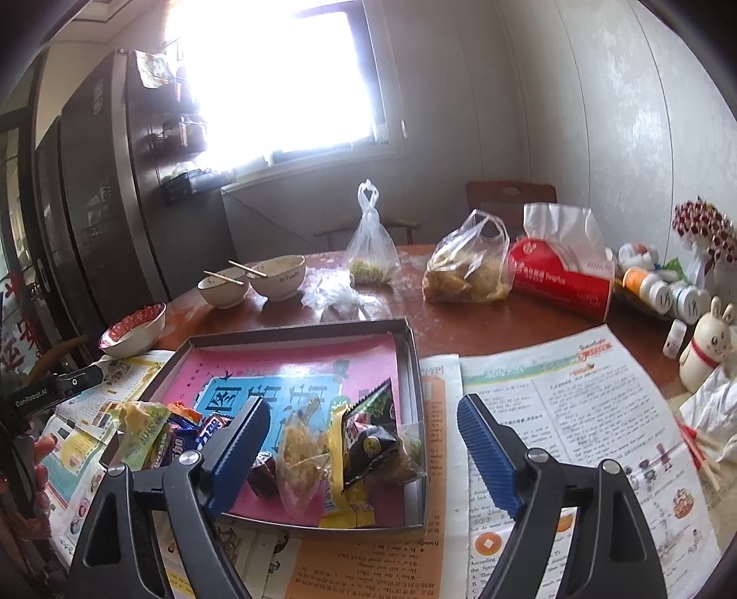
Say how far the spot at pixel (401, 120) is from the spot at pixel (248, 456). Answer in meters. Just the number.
1.314
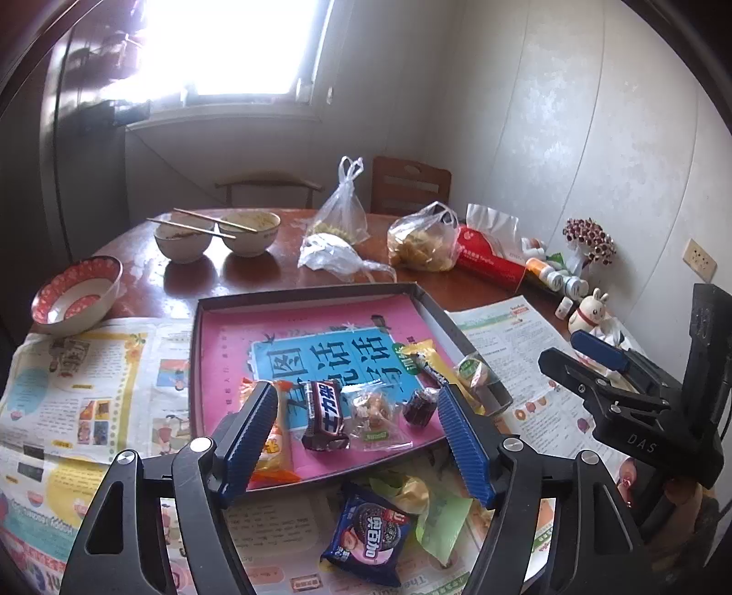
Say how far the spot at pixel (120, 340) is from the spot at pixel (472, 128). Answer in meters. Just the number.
1.433
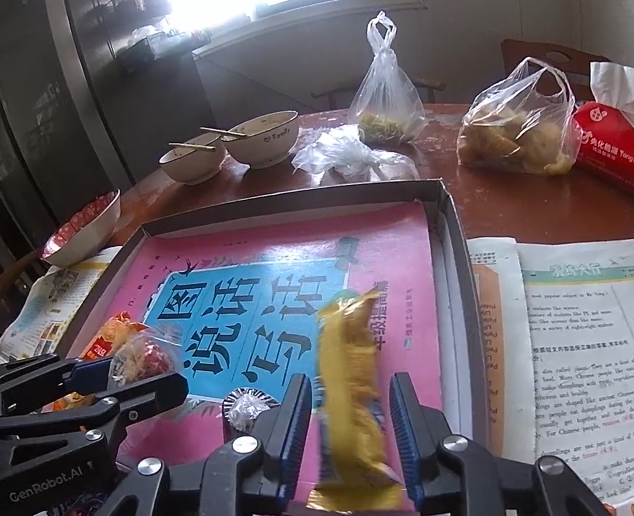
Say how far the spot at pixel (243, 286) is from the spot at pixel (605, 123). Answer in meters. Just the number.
0.408
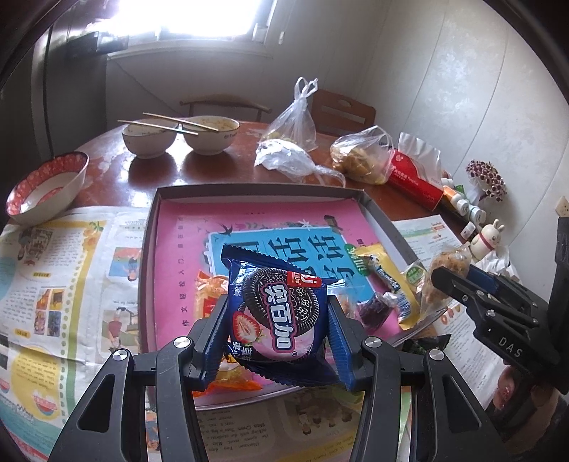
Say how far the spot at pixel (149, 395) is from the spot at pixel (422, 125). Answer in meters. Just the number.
1.241
